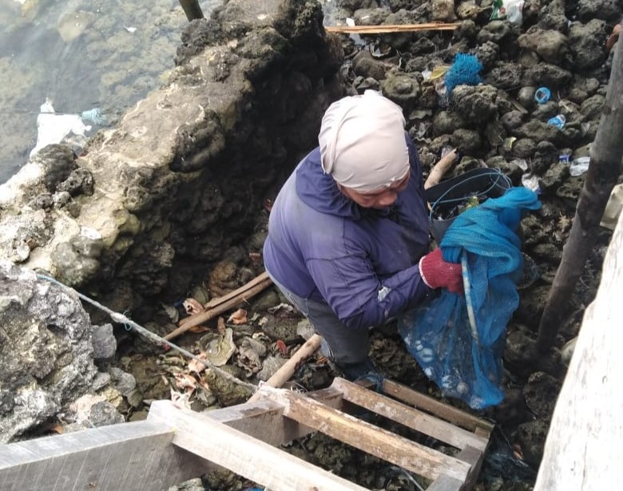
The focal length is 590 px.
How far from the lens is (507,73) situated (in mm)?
5211

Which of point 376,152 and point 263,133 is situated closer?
point 376,152

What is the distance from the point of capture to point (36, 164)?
3.85 meters

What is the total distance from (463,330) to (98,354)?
2.04m

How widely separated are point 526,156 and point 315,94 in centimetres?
192

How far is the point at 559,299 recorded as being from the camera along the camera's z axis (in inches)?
120

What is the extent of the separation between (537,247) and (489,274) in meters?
1.79

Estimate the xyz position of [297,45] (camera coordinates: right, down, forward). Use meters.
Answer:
(-0.12, -1.68, 4.93)

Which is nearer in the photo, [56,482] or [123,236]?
[56,482]

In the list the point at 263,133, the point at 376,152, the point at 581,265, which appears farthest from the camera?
the point at 263,133

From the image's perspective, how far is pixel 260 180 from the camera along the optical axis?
495 centimetres

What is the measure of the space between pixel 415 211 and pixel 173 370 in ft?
6.74

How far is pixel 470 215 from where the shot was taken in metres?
2.57

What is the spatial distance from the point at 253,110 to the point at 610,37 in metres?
3.11

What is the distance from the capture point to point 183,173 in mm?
4133

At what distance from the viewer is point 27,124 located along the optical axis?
693 centimetres

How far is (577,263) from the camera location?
9.21 feet

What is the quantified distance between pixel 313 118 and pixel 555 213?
221cm

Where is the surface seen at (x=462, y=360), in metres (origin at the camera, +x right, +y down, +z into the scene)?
(0.77, 0.58, 2.97)

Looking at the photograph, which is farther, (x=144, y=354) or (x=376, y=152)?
(x=144, y=354)

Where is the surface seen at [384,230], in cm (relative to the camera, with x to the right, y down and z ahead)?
(33, -7, 268)

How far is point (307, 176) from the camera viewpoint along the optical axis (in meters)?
2.68

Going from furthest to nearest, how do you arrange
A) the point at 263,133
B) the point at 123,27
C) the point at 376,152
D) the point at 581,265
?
the point at 123,27 > the point at 263,133 > the point at 581,265 > the point at 376,152
